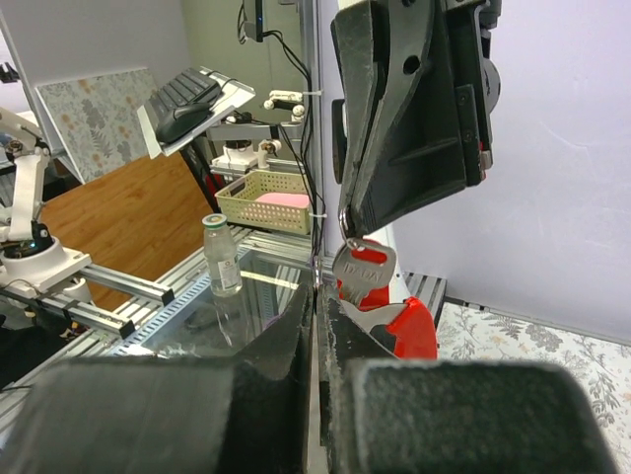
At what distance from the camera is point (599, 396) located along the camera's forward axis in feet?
1.87

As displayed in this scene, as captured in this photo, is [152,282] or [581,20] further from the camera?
[152,282]

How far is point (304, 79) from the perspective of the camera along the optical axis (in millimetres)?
734

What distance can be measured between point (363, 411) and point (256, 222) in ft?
3.43

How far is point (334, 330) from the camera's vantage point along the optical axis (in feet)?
0.31

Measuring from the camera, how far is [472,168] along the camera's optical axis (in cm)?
19.4

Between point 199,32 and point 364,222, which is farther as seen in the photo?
point 199,32

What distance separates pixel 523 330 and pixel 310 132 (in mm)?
550

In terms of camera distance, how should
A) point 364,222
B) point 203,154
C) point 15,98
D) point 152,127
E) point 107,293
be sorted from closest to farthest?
point 364,222 → point 152,127 → point 107,293 → point 203,154 → point 15,98

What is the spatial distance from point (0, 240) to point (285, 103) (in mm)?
1369

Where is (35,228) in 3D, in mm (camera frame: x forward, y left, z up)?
(826, 615, 28)

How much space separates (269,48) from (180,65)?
62.3 centimetres

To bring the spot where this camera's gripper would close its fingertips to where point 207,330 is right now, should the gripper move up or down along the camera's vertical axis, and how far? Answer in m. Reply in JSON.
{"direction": "down", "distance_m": 0.148}

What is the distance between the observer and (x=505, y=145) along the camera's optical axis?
65.9cm

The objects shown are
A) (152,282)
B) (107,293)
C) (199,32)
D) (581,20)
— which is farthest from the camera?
(199,32)

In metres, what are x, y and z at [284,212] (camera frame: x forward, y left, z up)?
(1.001, 0.089, 0.074)

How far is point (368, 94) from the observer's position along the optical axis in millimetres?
180

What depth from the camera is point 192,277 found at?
870 millimetres

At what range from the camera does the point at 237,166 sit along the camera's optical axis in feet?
4.54

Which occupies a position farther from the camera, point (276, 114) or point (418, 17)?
point (276, 114)

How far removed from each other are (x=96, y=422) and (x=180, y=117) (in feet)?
2.17

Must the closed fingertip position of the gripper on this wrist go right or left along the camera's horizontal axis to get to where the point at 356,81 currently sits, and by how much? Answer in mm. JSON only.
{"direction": "right", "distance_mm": 19}

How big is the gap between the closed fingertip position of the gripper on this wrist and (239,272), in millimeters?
671

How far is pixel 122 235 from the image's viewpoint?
1935mm

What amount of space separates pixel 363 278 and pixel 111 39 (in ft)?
7.98

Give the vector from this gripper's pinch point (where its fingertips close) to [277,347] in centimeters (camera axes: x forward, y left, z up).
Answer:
(-6.5, 0.8, -0.4)

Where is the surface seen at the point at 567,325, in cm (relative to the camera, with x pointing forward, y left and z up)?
(75.2, -49.0, -16.5)
